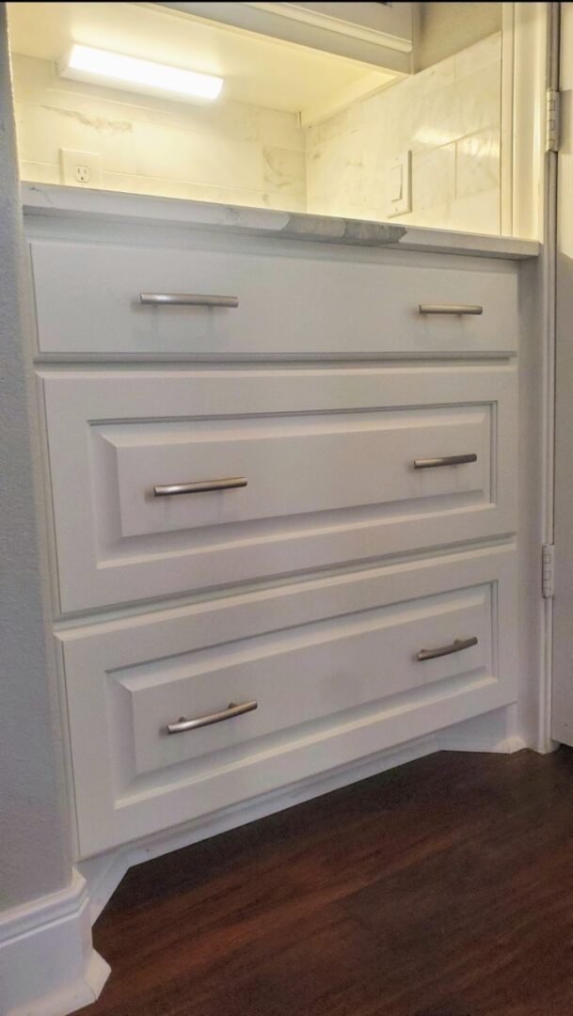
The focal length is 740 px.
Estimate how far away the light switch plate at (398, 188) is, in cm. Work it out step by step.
Opposite edges: (400, 154), (400, 216)
Actual size: about 12.6 cm
Size in pixels = 216 - 154 = 62 px
Depth = focal length * actual size / size in pixels = 740 * 12.6 / 62 = 150.4 cm
